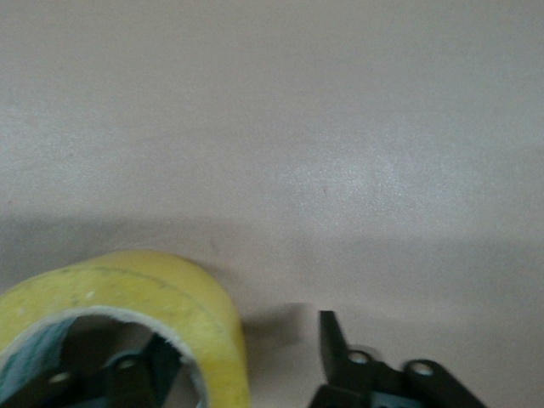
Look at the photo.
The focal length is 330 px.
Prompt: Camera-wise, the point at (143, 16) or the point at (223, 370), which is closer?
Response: the point at (223, 370)

